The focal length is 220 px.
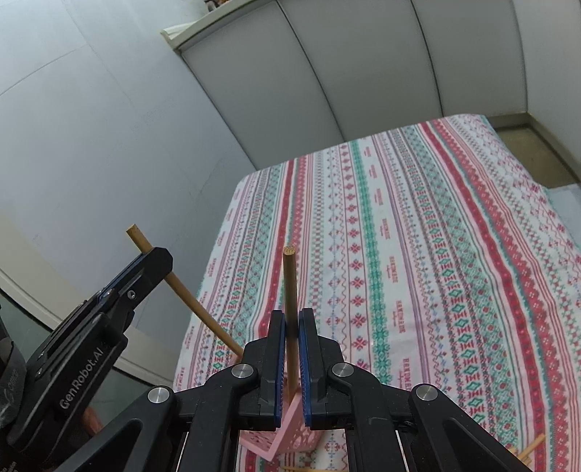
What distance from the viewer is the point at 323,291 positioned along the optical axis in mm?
292

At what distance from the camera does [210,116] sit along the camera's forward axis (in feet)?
2.461

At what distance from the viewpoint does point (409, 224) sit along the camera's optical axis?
29.9 cm

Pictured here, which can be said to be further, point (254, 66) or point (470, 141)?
point (254, 66)

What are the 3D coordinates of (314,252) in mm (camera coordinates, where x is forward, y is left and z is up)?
(340, -35, -19)

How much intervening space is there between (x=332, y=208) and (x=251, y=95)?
0.631 m

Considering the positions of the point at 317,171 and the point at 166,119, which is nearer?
the point at 317,171

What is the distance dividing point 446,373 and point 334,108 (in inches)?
33.08

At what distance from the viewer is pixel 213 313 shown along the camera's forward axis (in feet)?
1.116

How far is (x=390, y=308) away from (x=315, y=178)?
0.294m

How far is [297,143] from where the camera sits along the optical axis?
2.925 ft

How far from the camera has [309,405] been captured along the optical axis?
0.209ft

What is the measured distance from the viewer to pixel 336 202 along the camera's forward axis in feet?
1.272

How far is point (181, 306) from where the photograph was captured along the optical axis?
0.525m

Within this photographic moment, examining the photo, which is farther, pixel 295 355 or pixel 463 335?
pixel 463 335

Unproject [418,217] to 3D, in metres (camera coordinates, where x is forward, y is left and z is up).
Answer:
(0.299, -0.176, 0.030)

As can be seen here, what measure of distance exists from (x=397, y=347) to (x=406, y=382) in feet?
0.129
